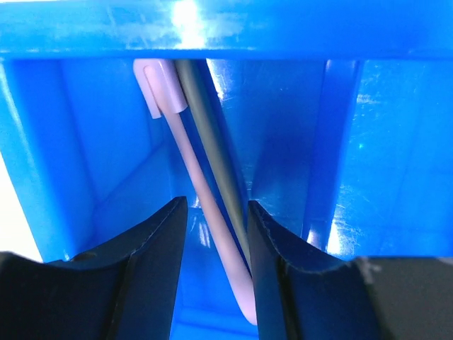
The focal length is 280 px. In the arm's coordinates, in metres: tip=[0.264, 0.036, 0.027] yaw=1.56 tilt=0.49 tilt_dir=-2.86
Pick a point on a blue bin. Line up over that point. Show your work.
Blue bin: at (337, 125)
Spot straight below the gripper: (215, 205)
Offset right in the picture ≈ 0.058 m
Offset up in the picture ≈ 0.045 m
Picture right, in the arm's axes = (cos(yaw), sin(yaw)) = (cos(1.56), sin(1.56)) = (0.011, 1.000)
Picture up, in the arm's axes = (-sin(yaw), cos(yaw)) = (-1.000, 0.011)
Move = offset right × picture right + offset up × picture up = 0.058 × (0.011, 1.000) + 0.045 × (-1.000, 0.011) = (-0.044, 0.058) m
New position = tip + move = (0.264, 0.036) + (-0.044, 0.058) = (0.220, 0.094) m
Distance to move = √((-0.044)² + 0.058²) = 0.073 m
Lined up already (within 0.02 m)? 0.073 ≥ 0.02, so no
